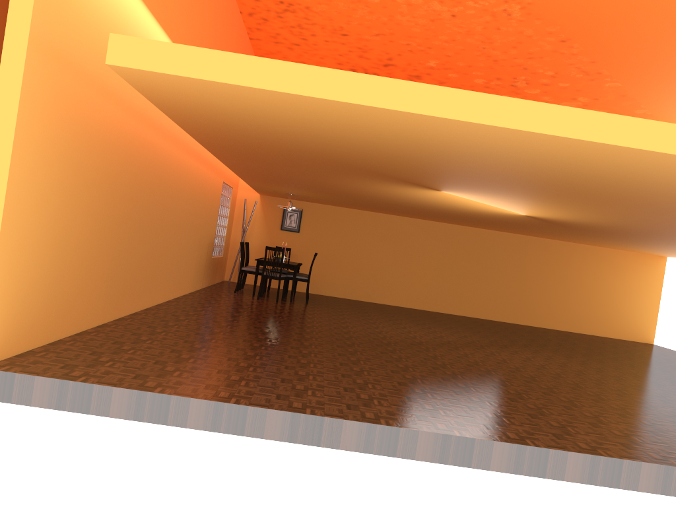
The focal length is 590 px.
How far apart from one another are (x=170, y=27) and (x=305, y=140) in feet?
6.80

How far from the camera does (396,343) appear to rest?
6328 millimetres

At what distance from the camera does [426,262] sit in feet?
36.9

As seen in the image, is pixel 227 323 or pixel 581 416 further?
pixel 227 323

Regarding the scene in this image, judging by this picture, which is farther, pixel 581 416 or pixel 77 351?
pixel 581 416

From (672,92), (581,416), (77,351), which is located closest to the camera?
(77,351)

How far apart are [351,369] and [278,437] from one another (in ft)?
4.82

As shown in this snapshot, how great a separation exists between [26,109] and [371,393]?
268cm

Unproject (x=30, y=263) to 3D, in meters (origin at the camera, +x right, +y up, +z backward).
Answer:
(-1.85, -0.06, -3.51)

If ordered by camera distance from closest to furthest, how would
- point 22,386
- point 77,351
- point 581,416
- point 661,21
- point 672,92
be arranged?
point 22,386 → point 77,351 → point 581,416 → point 661,21 → point 672,92

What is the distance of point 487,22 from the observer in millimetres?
7776

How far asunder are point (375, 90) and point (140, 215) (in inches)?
123

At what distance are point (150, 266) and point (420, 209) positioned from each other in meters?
4.52

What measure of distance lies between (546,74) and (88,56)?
7.61 meters

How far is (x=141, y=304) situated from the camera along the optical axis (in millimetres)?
5943

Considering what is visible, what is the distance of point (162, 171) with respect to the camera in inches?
236

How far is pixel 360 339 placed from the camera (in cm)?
623

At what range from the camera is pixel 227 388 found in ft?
11.4

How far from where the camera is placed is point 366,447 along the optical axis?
3209 millimetres

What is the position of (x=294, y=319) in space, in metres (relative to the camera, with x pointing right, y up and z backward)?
(-0.52, -0.79, -7.08)

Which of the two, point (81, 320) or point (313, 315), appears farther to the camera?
point (313, 315)

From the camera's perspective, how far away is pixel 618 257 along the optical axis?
1135 centimetres

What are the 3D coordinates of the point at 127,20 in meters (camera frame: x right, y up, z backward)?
(-1.60, 1.77, -4.46)
